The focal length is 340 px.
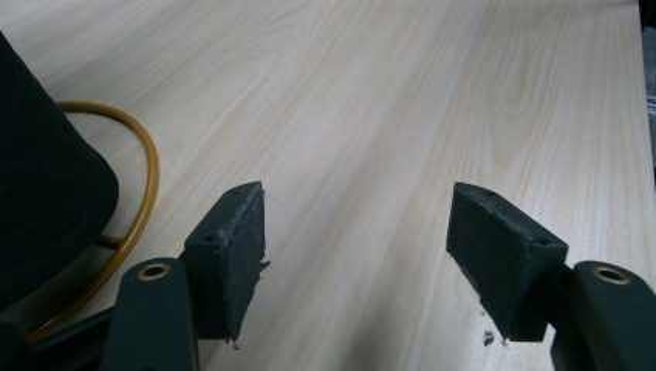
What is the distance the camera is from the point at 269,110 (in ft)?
0.680

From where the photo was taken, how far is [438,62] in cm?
22.7

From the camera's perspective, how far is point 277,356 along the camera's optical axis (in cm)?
12.8

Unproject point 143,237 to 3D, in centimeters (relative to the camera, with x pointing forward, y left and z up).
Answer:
(16.0, 8.9, -2.5)

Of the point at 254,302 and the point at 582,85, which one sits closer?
the point at 254,302

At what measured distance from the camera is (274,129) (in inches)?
7.79

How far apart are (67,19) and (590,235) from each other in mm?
400

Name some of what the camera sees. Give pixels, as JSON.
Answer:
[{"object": "hat", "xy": [39, 178]}]

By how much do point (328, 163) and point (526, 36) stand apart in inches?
7.19

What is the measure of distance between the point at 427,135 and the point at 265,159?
9.2 cm

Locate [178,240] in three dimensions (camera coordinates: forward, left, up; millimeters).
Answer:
(158, 71, -26)

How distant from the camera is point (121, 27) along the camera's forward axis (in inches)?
10.73

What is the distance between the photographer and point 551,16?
0.254 meters

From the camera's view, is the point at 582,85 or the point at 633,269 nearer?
the point at 633,269

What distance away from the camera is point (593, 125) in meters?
0.189

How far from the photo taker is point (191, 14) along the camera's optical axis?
0.279 metres

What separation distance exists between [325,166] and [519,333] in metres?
0.122

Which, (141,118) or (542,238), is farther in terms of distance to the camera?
(141,118)
